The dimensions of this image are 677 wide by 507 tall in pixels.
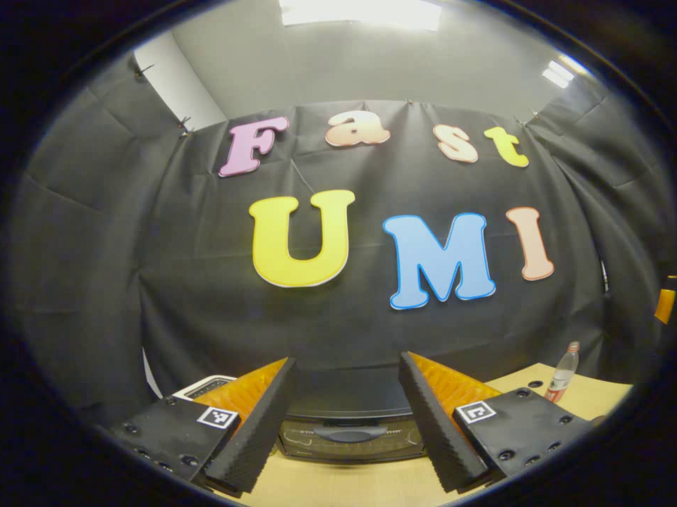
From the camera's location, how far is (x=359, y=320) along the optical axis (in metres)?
0.610

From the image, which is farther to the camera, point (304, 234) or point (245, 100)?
point (245, 100)

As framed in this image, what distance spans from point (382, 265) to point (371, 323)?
0.195 meters

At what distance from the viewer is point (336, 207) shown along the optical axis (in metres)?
0.698

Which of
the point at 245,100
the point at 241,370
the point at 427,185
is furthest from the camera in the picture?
the point at 245,100

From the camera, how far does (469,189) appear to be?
0.701m

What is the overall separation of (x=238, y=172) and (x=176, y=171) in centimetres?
38.5

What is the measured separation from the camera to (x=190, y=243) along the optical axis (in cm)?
69.1

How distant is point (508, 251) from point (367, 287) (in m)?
0.528

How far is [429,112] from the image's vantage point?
0.857m

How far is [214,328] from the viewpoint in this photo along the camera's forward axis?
0.615m

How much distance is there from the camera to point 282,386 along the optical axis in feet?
0.351

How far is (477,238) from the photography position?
2.132 ft

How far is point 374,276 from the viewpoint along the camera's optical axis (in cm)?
64.0

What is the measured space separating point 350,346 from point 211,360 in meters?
0.479

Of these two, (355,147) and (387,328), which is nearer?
(387,328)

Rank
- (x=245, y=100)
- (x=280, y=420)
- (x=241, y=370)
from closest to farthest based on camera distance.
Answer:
(x=280, y=420), (x=241, y=370), (x=245, y=100)

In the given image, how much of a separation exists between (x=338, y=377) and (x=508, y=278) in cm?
65.0

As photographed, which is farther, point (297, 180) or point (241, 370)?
point (297, 180)

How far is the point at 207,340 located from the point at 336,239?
57.5cm

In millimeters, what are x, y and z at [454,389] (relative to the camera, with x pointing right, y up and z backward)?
(58, -77, -83)

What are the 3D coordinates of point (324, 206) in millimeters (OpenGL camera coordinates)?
(-46, 170, -702)

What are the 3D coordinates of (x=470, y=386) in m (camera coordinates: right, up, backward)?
(0.067, -0.077, -0.081)
